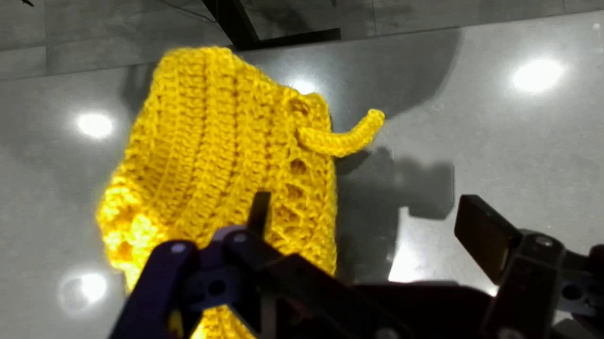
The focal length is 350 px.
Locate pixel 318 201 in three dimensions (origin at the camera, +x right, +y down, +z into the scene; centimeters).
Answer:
(0.9, 1.8, 20.5)

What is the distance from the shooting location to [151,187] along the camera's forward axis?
0.665ft

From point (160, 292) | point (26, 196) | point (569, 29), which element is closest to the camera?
point (160, 292)

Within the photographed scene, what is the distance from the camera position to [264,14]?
1.201 m

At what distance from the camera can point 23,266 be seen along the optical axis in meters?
0.267

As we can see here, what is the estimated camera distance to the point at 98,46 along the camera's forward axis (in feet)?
4.108

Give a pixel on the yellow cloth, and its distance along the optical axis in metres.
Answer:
(212, 141), 0.206 metres

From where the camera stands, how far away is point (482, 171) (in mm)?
240

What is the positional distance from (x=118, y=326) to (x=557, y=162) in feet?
0.882

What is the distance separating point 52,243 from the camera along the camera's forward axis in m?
0.267

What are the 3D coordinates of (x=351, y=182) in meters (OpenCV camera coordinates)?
(0.035, 0.009, 0.249)

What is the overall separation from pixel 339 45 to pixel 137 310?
22.4 centimetres

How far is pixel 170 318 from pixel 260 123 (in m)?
0.142

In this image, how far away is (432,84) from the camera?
247mm

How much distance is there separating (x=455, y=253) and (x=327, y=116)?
0.130 m

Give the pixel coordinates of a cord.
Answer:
[349, 138]

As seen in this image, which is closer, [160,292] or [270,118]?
[160,292]

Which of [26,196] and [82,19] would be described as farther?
[82,19]

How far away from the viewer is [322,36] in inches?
44.87
